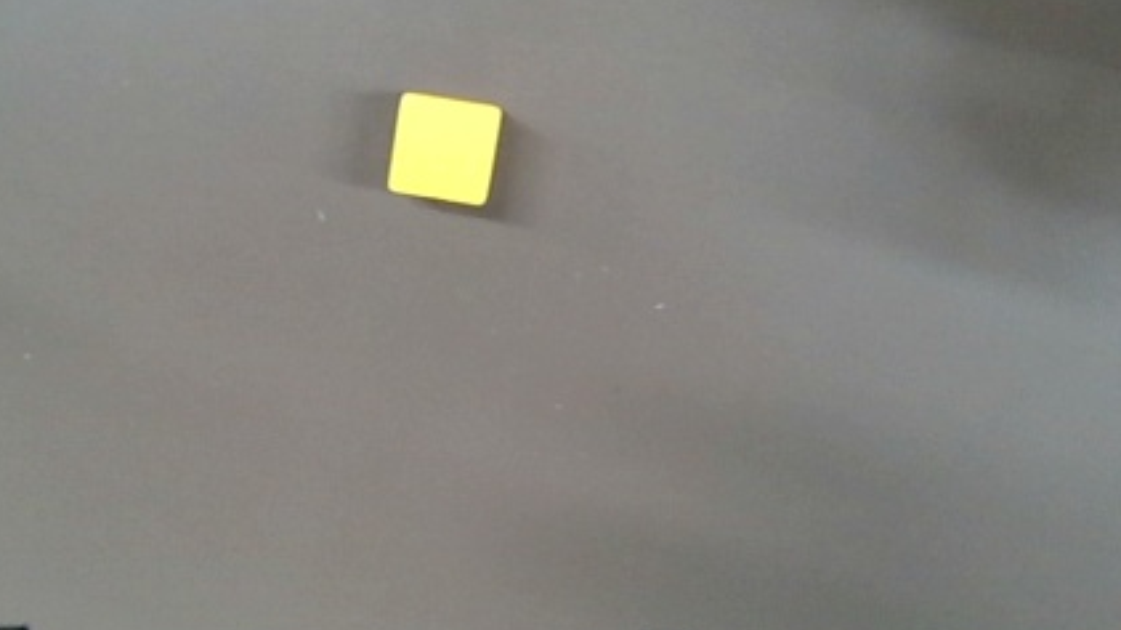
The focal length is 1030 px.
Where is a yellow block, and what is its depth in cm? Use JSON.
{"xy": [444, 136], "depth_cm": 51.5}
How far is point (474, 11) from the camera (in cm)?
54.1
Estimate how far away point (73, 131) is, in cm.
57.1
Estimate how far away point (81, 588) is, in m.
0.63
